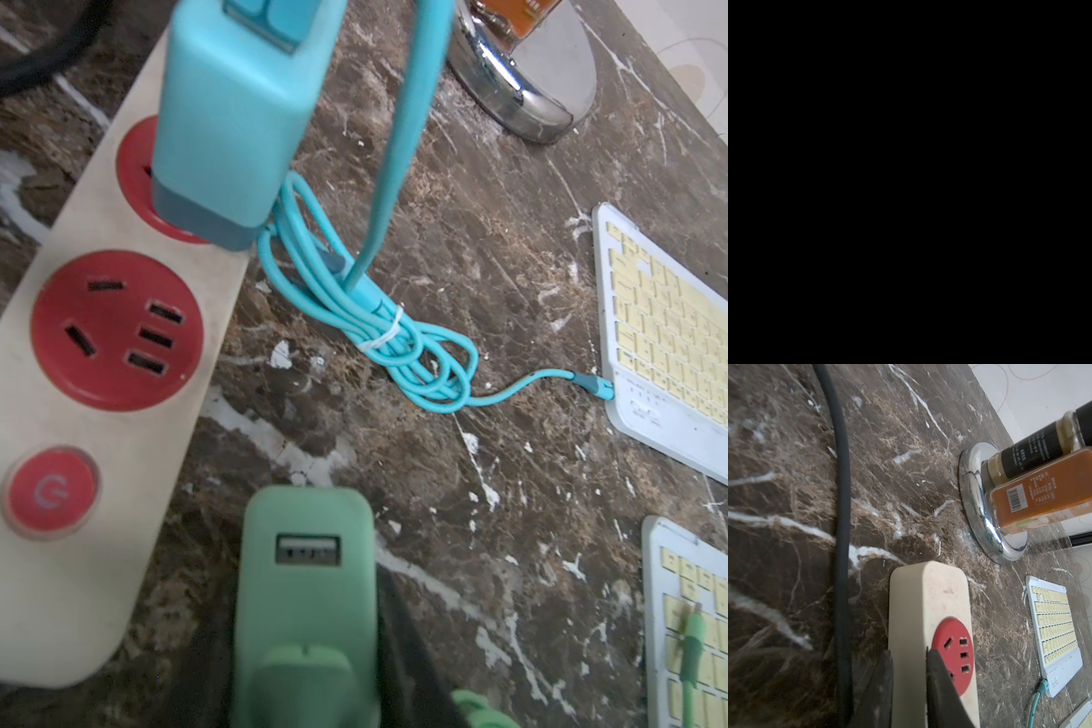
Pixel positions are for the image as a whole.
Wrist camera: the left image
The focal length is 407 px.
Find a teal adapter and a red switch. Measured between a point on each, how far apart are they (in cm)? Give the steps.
Teal adapter: pixel (229, 125), depth ≈ 7.1 cm
Red switch: pixel (50, 493), depth ≈ 8.1 cm
Difference in the image plane ≈ 7.3 cm
Depth difference = 8.1 − 7.1 = 1.0 cm
Straight-line distance = √(difference in the image plane² + depth difference²) = √(7.3² + 1.0²) = 7.4 cm
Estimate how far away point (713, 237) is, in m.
0.370
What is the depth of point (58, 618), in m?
0.078
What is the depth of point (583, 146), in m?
0.295
